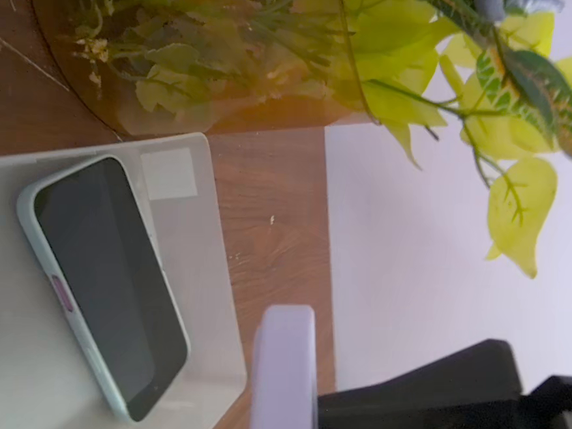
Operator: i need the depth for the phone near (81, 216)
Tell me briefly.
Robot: Relative to the camera, the phone near (81, 216) sits at a depth of 10.0 inches.
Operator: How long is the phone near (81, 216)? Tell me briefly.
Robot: The true length of the phone near (81, 216), not its pixel size, is 6.1 inches.
